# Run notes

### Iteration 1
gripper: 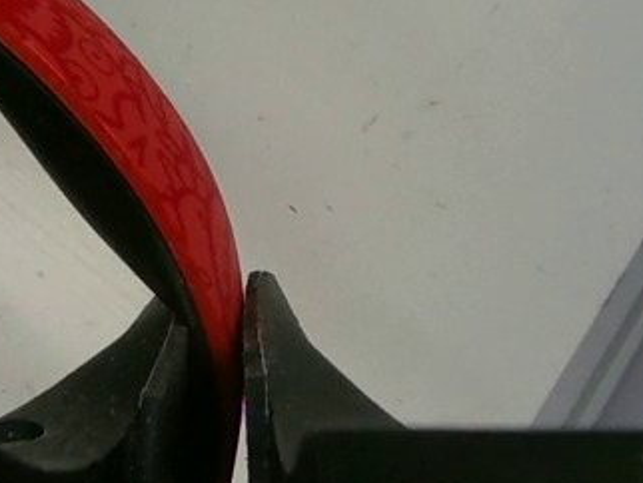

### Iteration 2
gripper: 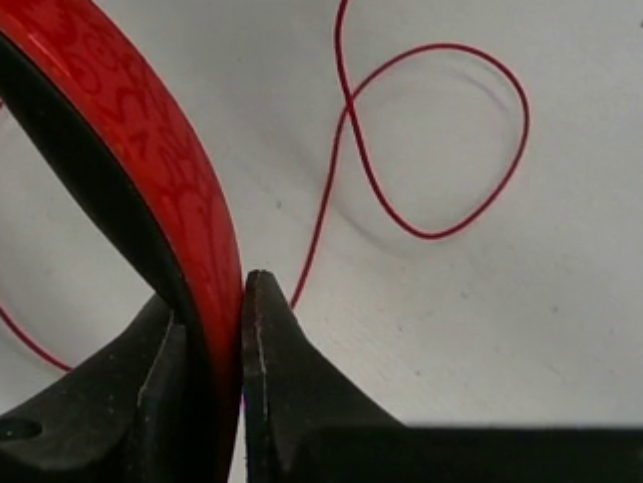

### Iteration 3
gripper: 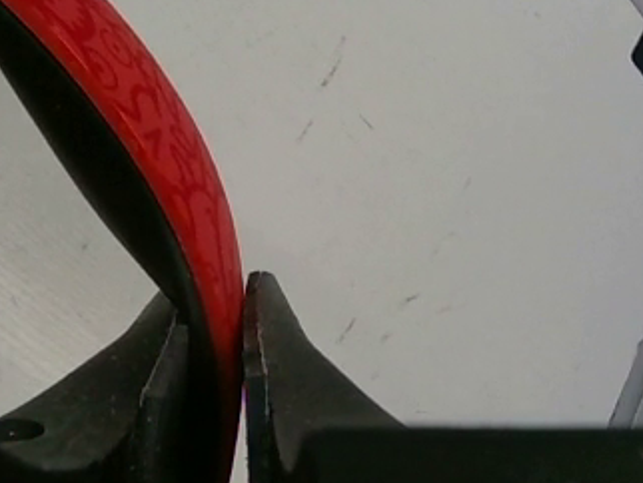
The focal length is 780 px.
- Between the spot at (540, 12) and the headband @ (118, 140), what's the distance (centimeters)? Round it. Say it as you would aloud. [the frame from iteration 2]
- forty-two centimetres
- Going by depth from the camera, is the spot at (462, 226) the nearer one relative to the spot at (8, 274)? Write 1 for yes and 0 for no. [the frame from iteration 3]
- 0
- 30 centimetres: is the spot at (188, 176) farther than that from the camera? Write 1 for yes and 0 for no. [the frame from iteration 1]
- 0
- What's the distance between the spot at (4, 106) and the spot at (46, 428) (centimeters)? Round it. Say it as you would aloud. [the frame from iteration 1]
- five centimetres
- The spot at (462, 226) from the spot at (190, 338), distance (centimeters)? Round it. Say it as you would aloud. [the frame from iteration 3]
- thirty-six centimetres
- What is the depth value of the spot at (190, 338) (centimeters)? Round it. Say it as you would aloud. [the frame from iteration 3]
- eleven centimetres
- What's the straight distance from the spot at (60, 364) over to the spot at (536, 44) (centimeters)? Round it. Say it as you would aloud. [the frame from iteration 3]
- thirty-five centimetres
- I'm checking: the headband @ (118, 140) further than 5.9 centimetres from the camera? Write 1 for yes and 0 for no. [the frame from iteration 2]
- 1
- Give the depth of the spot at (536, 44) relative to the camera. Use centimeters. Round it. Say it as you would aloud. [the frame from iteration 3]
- fifty centimetres
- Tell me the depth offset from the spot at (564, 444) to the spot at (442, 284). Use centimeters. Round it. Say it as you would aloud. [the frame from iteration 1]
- forty-two centimetres
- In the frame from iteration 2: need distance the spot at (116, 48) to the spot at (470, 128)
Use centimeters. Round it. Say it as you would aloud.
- thirty-six centimetres
